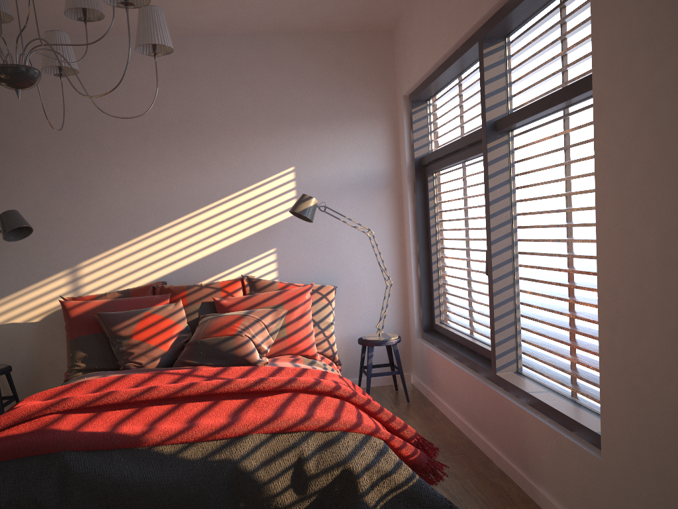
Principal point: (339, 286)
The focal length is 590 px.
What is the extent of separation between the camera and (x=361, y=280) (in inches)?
192

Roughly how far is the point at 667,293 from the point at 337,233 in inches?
128

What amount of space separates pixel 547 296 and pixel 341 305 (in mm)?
2247

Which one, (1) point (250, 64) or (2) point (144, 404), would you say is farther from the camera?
(1) point (250, 64)

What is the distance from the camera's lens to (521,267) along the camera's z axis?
3.14 meters

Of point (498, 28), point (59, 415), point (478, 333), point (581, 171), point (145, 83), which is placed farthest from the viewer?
point (145, 83)

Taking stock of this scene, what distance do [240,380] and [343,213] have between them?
2305 mm

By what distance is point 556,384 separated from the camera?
112 inches

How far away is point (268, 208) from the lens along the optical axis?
186 inches

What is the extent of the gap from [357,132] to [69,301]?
2542 millimetres

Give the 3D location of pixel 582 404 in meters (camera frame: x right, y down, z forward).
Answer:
(1.09, 0.53, 2.62)

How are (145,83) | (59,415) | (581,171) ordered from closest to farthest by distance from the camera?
(581,171), (59,415), (145,83)

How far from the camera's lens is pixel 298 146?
4.72 metres

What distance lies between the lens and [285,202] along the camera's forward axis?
4743 millimetres

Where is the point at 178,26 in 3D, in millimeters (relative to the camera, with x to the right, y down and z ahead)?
(-1195, -1932, 4362)

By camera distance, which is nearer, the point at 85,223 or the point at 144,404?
the point at 144,404

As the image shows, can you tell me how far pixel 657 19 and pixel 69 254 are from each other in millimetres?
4188

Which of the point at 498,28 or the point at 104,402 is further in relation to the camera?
the point at 498,28

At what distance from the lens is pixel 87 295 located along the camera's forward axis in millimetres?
4398

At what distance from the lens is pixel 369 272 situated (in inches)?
192

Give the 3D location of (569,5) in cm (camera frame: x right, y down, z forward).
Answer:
(98, -119, 248)

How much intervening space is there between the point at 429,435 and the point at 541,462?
3.63 feet

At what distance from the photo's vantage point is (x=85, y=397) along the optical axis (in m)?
2.71
